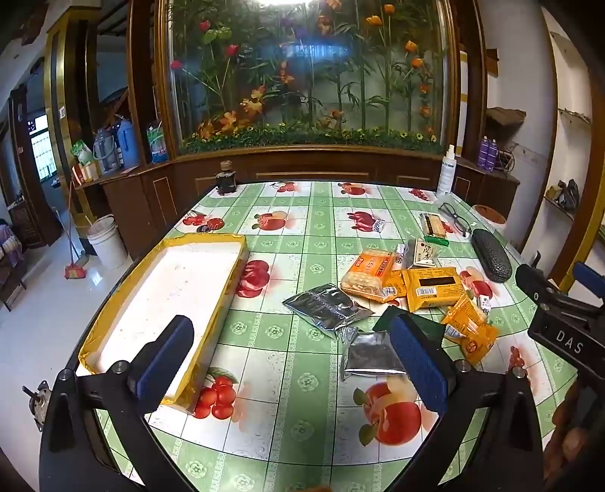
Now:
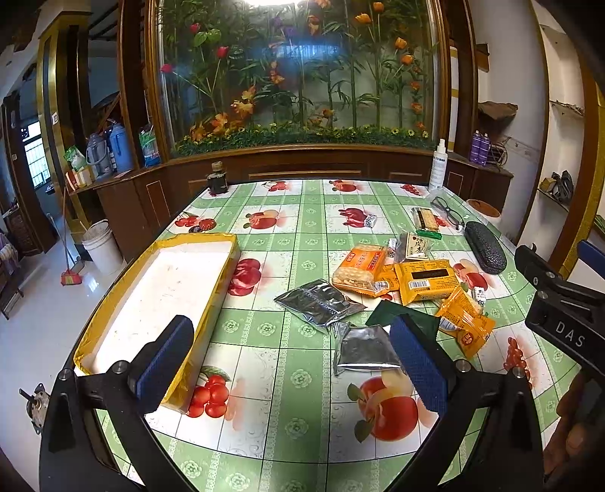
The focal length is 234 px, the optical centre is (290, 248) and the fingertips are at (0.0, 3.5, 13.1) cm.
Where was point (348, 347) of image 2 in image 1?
[355, 352]
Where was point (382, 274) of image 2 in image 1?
[390, 279]
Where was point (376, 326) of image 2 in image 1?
[384, 332]
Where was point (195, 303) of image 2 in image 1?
[202, 304]
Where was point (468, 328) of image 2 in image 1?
[472, 336]
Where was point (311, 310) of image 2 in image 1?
[319, 314]
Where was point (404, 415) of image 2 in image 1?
[407, 420]
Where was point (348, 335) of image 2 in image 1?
[355, 340]
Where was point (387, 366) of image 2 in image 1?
[392, 372]
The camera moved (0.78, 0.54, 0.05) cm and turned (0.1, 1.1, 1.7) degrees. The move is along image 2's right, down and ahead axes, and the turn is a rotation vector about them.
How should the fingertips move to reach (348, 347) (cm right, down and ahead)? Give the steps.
Match in image 1: (355, 352)
Lens distortion: too large to triangulate
Depth ≈ 23.4 cm
Right of the camera ≈ 6.3 cm
Down from the camera ≈ 10.9 cm
From the fingertips = (right, down, depth) - fingertips = (6.3, 10.9, 23.4) - (0.0, 3.5, 13.1) = (6.3, 7.4, 10.3) cm
Is that point where the fingertips would close? no
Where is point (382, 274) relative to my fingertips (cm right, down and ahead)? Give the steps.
Match in image 1: (390, 279)
Lens distortion: small
With the camera's turn undone = (390, 279) rotated by (-0.1, -1.1, -1.7) degrees = (386, 276)
Disparity in x = 386 - 382 = 4 px, too small to triangulate
Depth ≈ 33.4 cm
Right of the camera ≈ 13.9 cm
Down from the camera ≈ 4.0 cm
From the fingertips = (right, down, depth) - fingertips = (13.9, 4.0, 33.4) - (0.0, 3.5, 13.1) = (13.9, 0.5, 20.3) cm
Is that point where the fingertips would close? no
